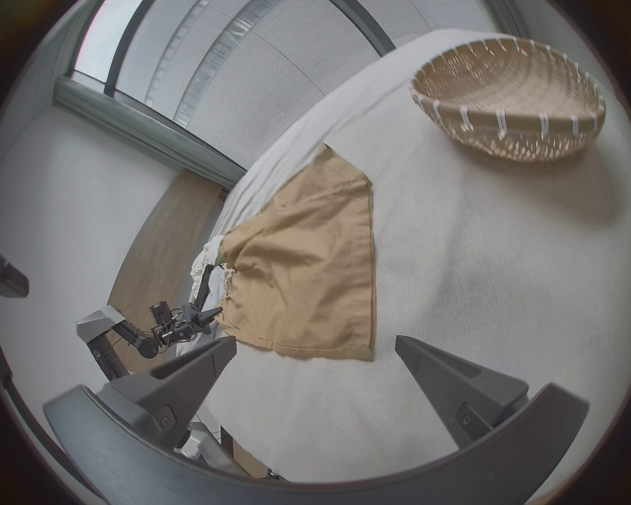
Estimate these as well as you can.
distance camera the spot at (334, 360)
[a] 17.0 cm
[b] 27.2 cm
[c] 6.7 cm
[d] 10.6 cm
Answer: [a] 17.0 cm
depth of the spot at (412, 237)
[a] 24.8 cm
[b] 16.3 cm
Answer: [b] 16.3 cm
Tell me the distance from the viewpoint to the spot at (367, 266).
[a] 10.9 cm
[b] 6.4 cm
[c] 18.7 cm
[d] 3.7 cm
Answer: [c] 18.7 cm
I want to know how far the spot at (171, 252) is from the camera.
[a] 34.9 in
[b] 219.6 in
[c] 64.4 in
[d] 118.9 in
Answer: [a] 34.9 in
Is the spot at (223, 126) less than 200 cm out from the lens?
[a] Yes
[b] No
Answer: [a] Yes
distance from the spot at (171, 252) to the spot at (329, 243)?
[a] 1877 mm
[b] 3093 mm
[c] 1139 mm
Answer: [c] 1139 mm
